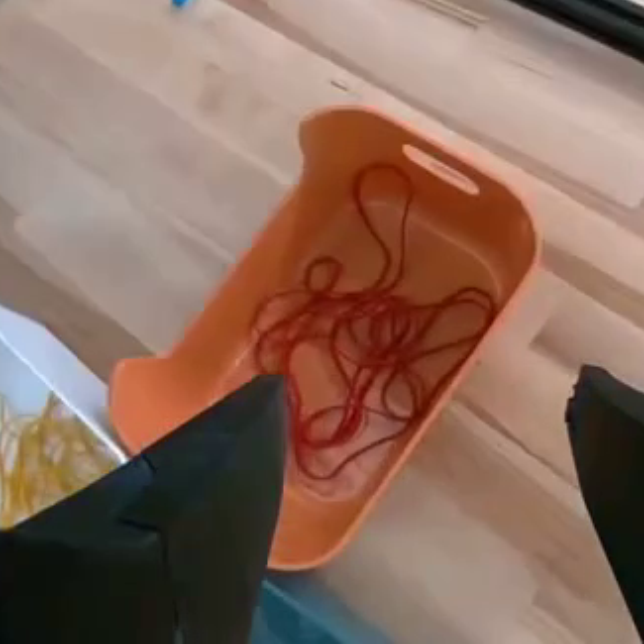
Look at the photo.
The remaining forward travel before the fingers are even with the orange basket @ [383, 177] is 28.1 centimeters.
